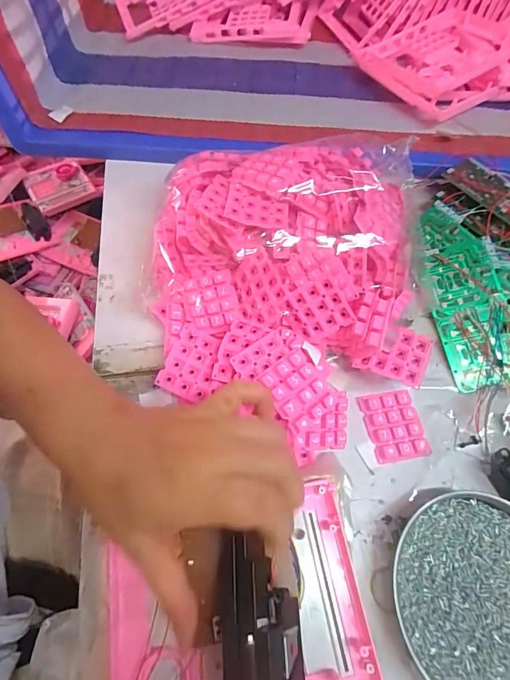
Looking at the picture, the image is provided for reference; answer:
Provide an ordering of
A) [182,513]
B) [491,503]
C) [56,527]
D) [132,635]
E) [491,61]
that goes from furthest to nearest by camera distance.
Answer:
1. [491,61]
2. [56,527]
3. [491,503]
4. [132,635]
5. [182,513]

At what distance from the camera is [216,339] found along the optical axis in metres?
0.348

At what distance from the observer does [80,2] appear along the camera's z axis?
0.538 m

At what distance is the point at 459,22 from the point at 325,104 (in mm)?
235

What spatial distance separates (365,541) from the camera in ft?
1.057

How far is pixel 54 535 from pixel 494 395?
42.5 centimetres

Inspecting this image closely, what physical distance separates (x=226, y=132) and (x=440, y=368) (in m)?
0.391

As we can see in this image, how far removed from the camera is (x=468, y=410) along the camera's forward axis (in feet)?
1.185

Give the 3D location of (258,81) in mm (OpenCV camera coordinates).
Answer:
(5, -381, 522)

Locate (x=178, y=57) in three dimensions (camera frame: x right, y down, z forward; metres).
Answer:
(-0.117, -0.433, 0.537)

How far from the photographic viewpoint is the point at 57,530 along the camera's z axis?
0.358 m

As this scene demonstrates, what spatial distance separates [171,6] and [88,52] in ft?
0.475

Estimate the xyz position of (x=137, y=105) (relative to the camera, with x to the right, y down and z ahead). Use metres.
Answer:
(-0.159, -0.316, 0.477)

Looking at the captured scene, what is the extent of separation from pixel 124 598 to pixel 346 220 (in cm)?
34.5

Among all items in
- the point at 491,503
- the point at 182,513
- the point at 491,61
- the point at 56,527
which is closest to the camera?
the point at 182,513

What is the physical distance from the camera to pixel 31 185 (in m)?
0.828

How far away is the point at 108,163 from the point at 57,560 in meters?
0.444

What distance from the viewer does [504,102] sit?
0.502 m

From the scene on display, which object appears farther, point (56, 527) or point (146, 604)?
point (56, 527)

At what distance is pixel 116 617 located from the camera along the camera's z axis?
263 millimetres

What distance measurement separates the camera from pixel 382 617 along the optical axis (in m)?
0.303

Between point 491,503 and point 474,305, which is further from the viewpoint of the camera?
point 474,305

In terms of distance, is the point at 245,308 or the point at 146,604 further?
the point at 245,308
